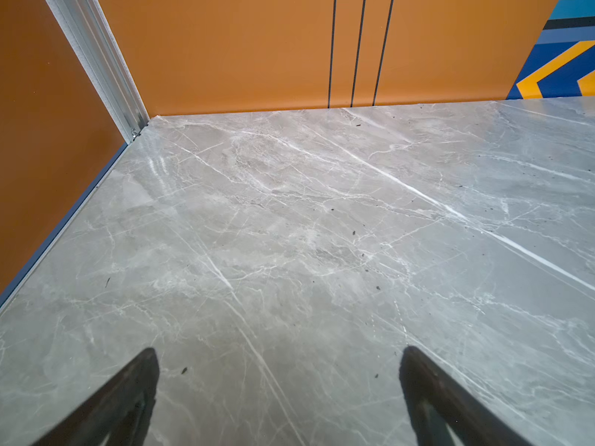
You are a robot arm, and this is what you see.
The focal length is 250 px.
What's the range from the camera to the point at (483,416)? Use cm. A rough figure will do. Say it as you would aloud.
Seven centimetres.
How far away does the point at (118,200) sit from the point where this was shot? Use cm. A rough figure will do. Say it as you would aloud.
Twenty-seven centimetres.
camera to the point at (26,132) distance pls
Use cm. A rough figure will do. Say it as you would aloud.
Twenty-seven centimetres.
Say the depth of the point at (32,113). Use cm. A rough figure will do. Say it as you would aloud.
Twenty-seven centimetres.
